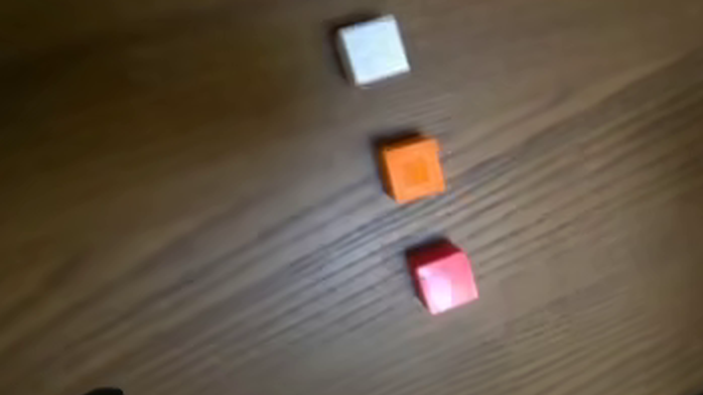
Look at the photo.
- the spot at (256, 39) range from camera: 32.1 cm.
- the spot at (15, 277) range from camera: 32.4 cm.
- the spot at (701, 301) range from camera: 37.1 cm.
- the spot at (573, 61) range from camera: 34.1 cm.
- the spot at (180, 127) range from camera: 32.3 cm.
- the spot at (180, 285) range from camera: 33.4 cm.
